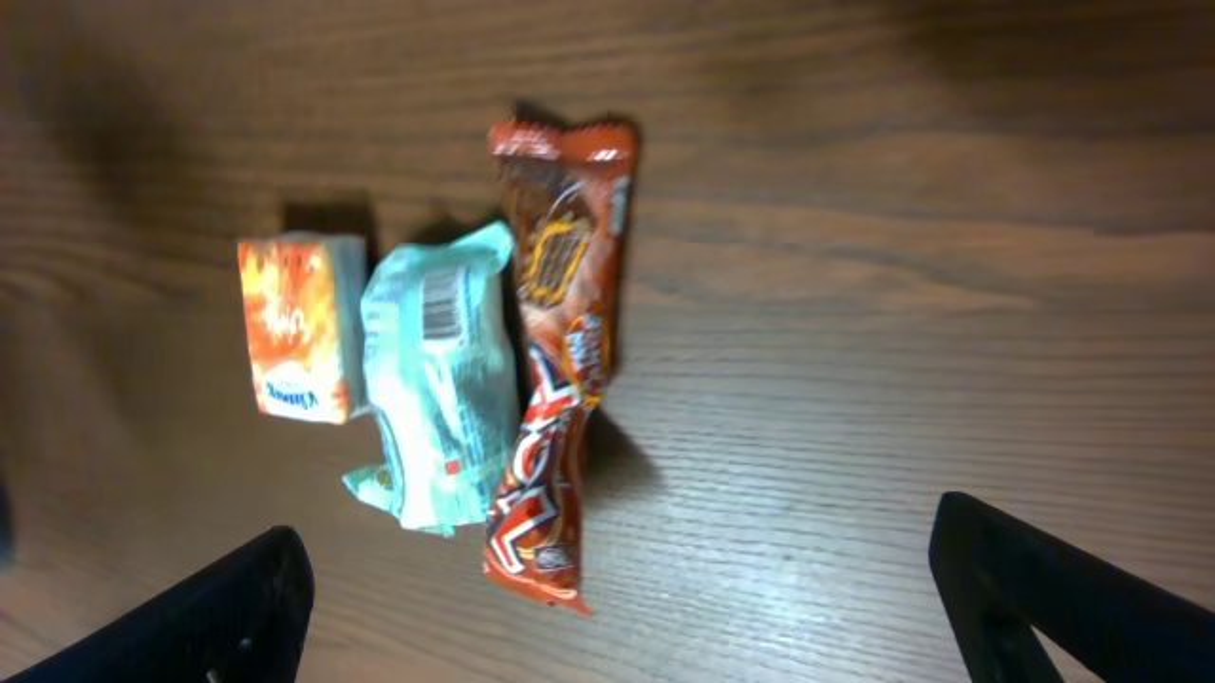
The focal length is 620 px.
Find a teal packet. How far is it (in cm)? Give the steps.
Location: (437, 351)
Edge pixels: (423, 530), (451, 243)
Size in the image = sqrt((451 - 423)^2 + (530 - 243)^2) = 288 px
Real size: about 10.6 cm
Distance from the camera = focal length * real size / size in the image = 620 * 10.6 / 288 = 22.8 cm
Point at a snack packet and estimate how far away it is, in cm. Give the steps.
Location: (562, 167)
Edge pixels: (556, 601), (563, 129)
Size in the image = sqrt((563 - 556)^2 + (601 - 129)^2) = 472 px
Real size: about 16.0 cm
Distance from the camera = focal length * real size / size in the image = 620 * 16.0 / 472 = 21.0 cm
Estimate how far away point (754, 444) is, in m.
0.22
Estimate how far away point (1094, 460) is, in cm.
18.1
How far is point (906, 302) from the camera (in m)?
0.19
